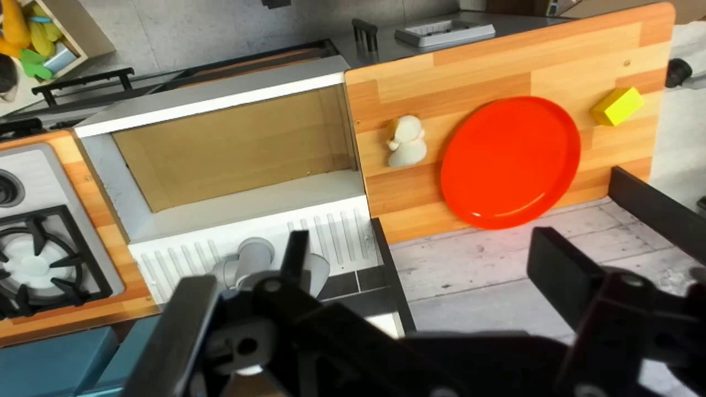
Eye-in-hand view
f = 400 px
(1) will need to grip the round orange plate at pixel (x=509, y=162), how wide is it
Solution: roughly 19.0 centimeters
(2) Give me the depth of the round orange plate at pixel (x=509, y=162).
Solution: roughly 54.6 centimeters
